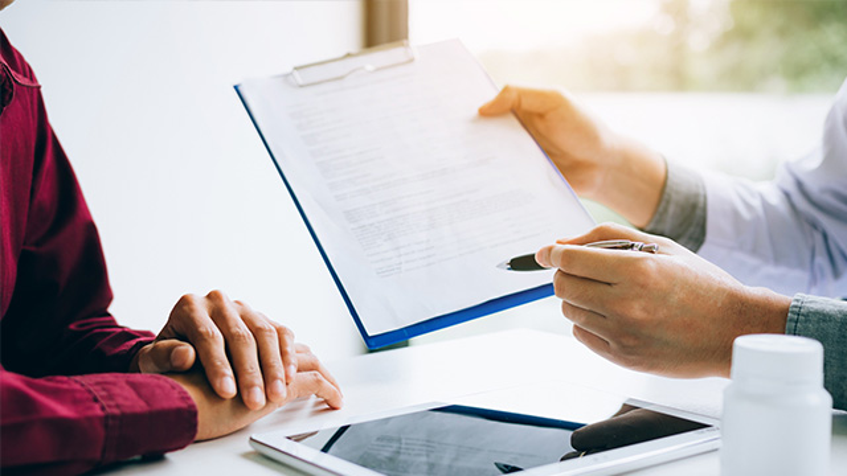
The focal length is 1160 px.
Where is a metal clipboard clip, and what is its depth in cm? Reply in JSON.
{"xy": [354, 64], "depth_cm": 109.6}
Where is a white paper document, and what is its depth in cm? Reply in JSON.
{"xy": [416, 184], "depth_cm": 103.0}
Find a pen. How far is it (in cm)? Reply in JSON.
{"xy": [604, 245], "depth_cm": 92.8}
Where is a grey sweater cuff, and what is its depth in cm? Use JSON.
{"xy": [680, 208], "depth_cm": 128.3}
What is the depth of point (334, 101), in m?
1.061
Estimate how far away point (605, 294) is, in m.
0.905
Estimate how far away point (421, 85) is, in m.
1.111
